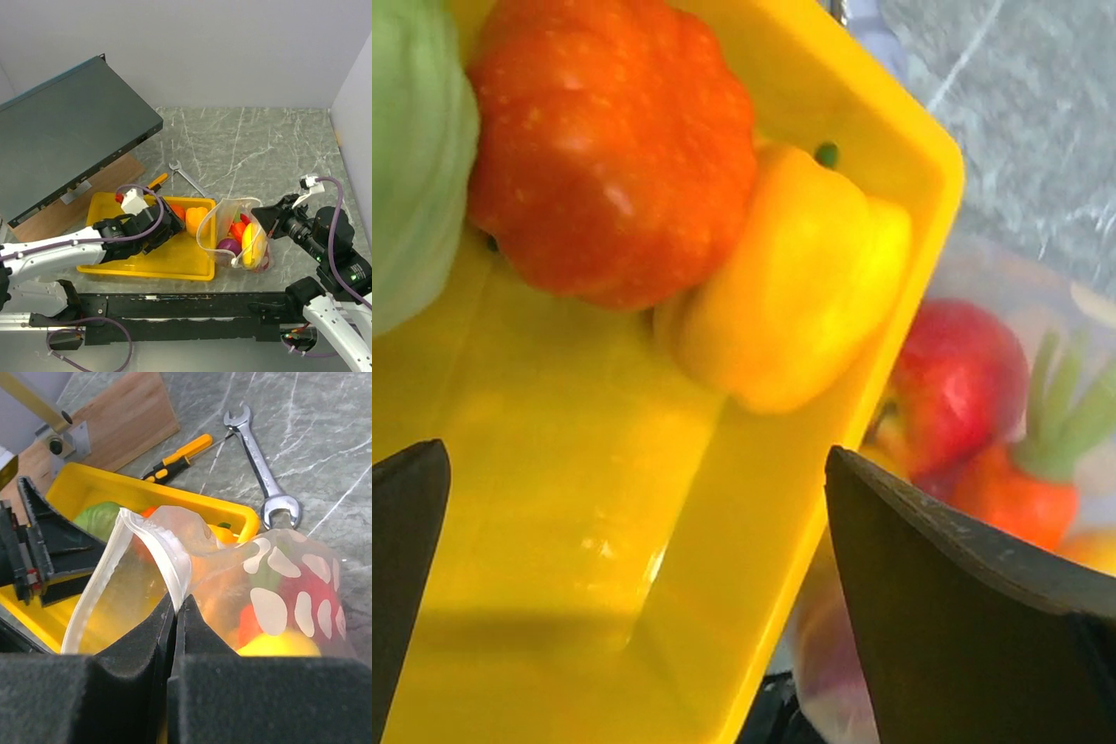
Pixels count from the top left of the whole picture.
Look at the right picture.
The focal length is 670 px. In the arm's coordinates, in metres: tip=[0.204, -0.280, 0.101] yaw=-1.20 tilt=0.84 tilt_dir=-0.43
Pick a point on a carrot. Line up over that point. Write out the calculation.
Carrot: at (1016, 487)
Spot straight below the gripper: (476, 360)
Gap right in the picture ≈ 0.168 m
Gap up in the picture ≈ -0.058 m
Picture right, in the arm's axes = (cos(yaw), sin(yaw)) = (cos(-1.20), sin(-1.20)) = (0.362, -0.932)
Picture up, in the arm's axes = (-sin(yaw), cos(yaw)) = (0.932, 0.362)
Move = gap right × picture right + gap up × picture up = 0.168 × (0.362, -0.932) + (-0.058) × (0.932, 0.362) = (0.007, -0.178) m
Goal = tip + move = (0.204, -0.280) + (0.007, -0.178) = (0.211, -0.458) m
Length of the move = √(0.007² + (-0.178)²) = 0.178 m
Already lined up (within 0.02 m)? 0.178 ≥ 0.02, so no
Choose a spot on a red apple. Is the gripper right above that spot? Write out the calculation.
Red apple: at (953, 380)
Spot straight below the gripper: (476, 360)
Gap right in the picture ≈ 0.173 m
Gap up in the picture ≈ -0.024 m
Picture right, in the arm's axes = (cos(yaw), sin(yaw)) = (cos(-1.20), sin(-1.20)) = (0.362, -0.932)
Picture up, in the arm's axes = (-sin(yaw), cos(yaw)) = (0.932, 0.362)
Move = gap right × picture right + gap up × picture up = 0.173 × (0.362, -0.932) + (-0.024) × (0.932, 0.362) = (0.040, -0.170) m
Goal = tip + move = (0.204, -0.280) + (0.040, -0.170) = (0.244, -0.450) m
Length of the move = √(0.040² + (-0.170)²) = 0.175 m
Lined up (within 0.02 m)? 0.175 ≥ 0.02, so no
